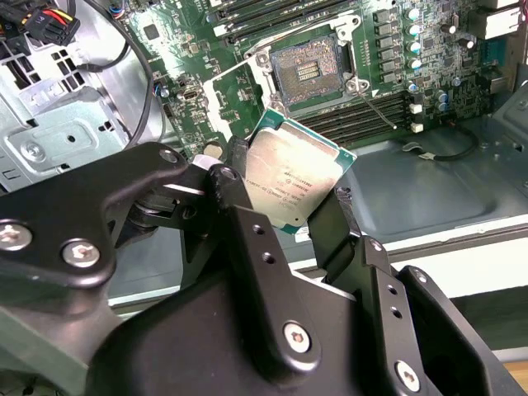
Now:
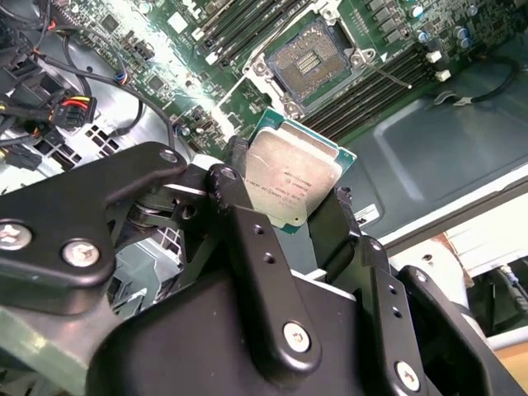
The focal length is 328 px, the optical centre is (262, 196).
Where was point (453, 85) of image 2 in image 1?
[420, 139]
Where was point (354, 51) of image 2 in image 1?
[352, 77]
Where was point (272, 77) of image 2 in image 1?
[270, 72]
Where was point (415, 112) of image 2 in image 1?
[382, 151]
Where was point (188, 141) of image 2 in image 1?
[163, 104]
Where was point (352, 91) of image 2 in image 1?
[337, 113]
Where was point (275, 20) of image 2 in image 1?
[293, 19]
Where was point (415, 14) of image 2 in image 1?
[413, 66]
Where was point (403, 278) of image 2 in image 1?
on the gripper
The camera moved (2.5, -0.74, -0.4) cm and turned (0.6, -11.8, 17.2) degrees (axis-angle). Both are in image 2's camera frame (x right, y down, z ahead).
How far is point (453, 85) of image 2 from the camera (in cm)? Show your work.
In image 1: (420, 139)
Lens distortion: small
Corrected for the turn = (420, 139) rotated by (-0.6, 11.8, -17.2) degrees = (484, 75)
Parallax in x = 484 - 453 = 31 px
Pixels from centre = 484 - 262 = 222 px
Depth = (focal length * move right - pixels from centre * move ahead) / parallax = (328 * 2.5 - 222 * (-0.4)) / 31 = (820 - (-88.8)) / 31 = 908.8 / 31 = 29.3 cm
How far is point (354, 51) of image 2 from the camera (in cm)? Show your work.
In image 1: (352, 77)
Lens distortion: small
Corrected for the turn = (352, 77) rotated by (-0.6, 11.8, -17.2) degrees = (385, 40)
Parallax in x = 385 - 354 = 31 px
Pixels from centre = 385 - 262 = 123 px
Depth = (focal length * move right - pixels from centre * move ahead) / parallax = (328 * 2.5 - 123 * (-0.4)) / 31 = (820 - (-49.2)) / 31 = 869.2 / 31 = 28.0 cm
